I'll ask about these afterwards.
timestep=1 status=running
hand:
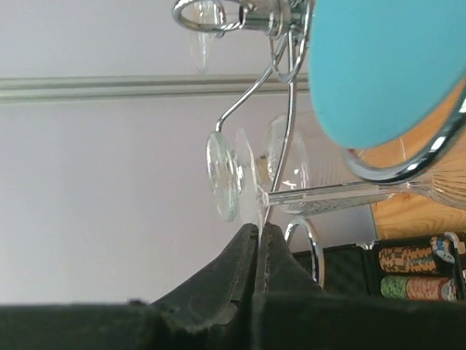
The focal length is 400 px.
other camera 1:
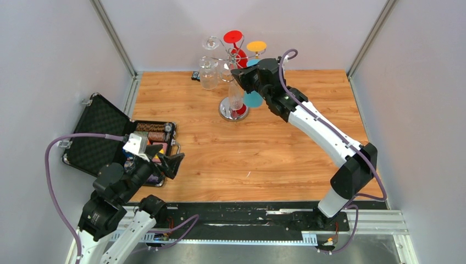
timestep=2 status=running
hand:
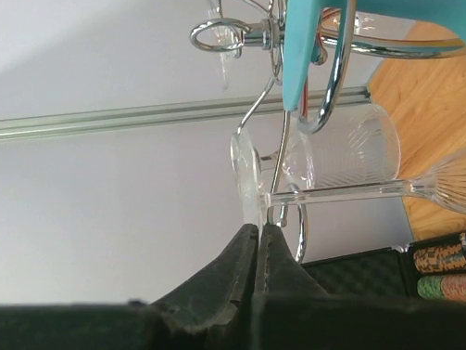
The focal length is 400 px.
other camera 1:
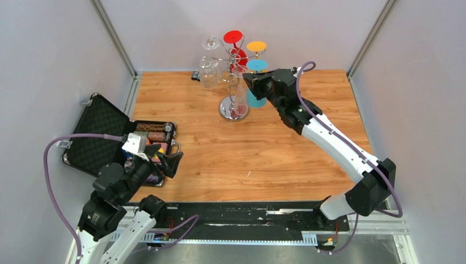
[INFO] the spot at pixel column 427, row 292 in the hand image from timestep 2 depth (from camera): 58.7 centimeters
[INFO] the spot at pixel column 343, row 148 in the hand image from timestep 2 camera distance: 27.4 centimeters
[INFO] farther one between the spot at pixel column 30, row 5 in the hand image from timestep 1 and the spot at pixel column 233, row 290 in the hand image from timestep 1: The spot at pixel column 30, row 5 in the hand image from timestep 1
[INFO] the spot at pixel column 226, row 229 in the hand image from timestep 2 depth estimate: 77.1 centimeters
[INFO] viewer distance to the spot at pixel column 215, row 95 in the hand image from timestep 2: 81.1 centimeters
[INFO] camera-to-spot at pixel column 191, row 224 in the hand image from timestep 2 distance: 77.1 centimeters
